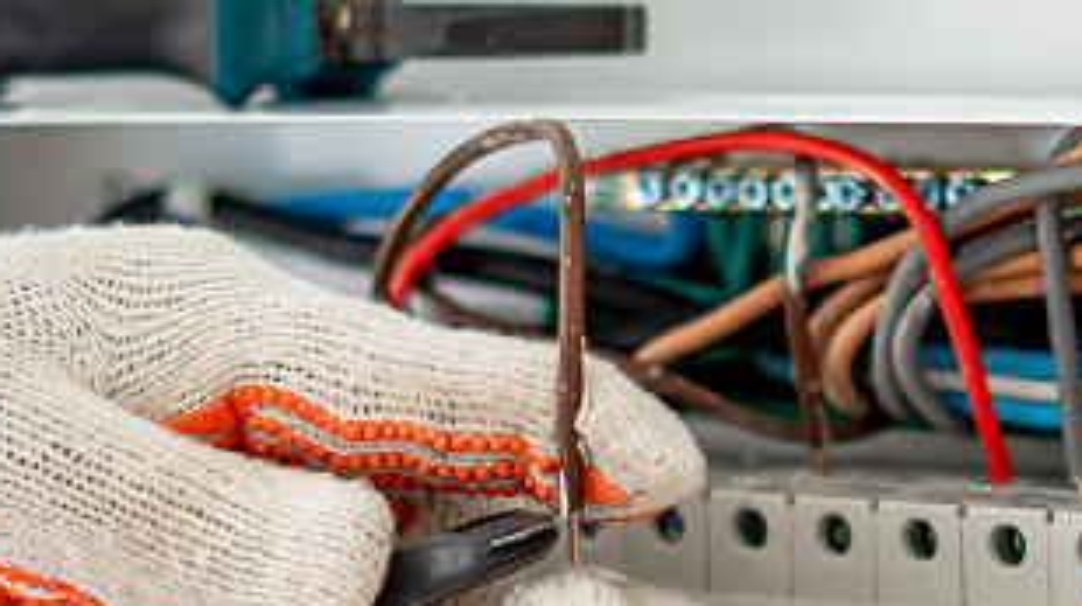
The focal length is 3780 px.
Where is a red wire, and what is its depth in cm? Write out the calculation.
Position in the image: (726, 145)
Edges: (439, 215), (964, 299)
Size in the image = √((964 - 439)² + (299 - 215)²) = 532 px
Physical size ≈ 11.2 cm
Distance = focal length · physical size / size in the image = 3780 · 11.2 / 532 = 79.6 cm
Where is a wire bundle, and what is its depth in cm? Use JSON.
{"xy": [1017, 288], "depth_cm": 75.3}
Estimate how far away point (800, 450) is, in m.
0.811
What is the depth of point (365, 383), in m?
0.704
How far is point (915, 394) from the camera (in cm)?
76.5
